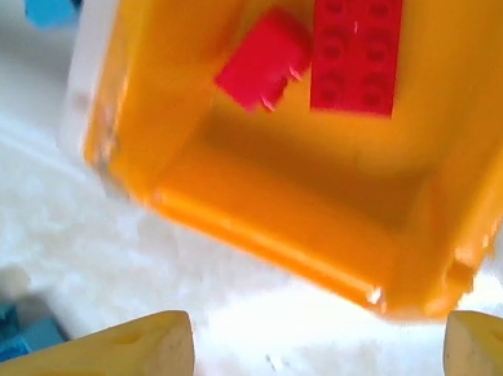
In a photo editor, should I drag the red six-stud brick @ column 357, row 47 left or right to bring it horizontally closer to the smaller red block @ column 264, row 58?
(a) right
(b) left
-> (b) left
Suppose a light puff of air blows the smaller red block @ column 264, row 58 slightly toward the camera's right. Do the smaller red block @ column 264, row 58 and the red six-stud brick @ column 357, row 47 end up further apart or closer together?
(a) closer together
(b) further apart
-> (a) closer together
